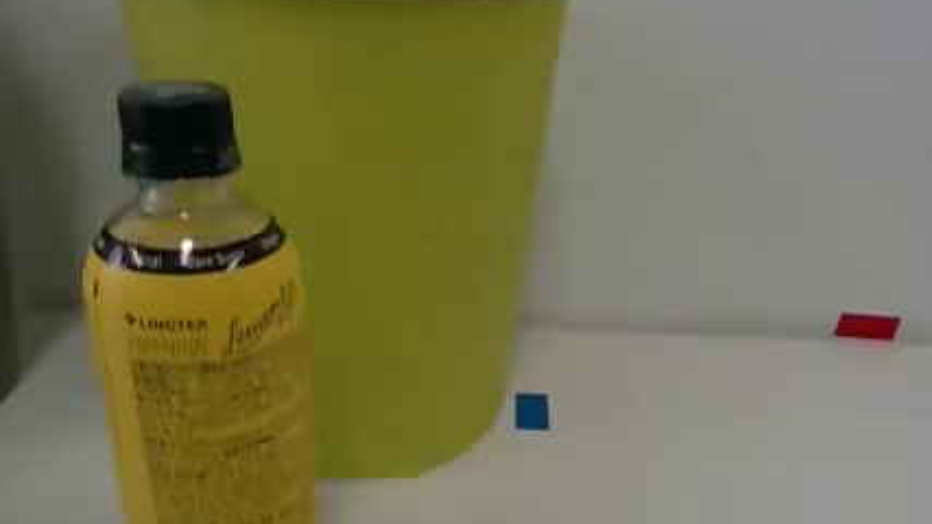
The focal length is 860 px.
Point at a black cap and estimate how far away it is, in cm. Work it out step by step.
Pixel: (173, 125)
Opposite edges: (121, 131), (234, 131)
Size in the image = 234 − 121 = 113 px
Physical size ≈ 2.9 cm
Distance = focal length × physical size / size in the image = 860 × 2.9 / 113 = 22.1 cm
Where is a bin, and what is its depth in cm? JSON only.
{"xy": [361, 210], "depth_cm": 34.7}
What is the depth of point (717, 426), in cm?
48.6
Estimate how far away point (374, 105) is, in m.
0.325
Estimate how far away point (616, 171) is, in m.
0.529
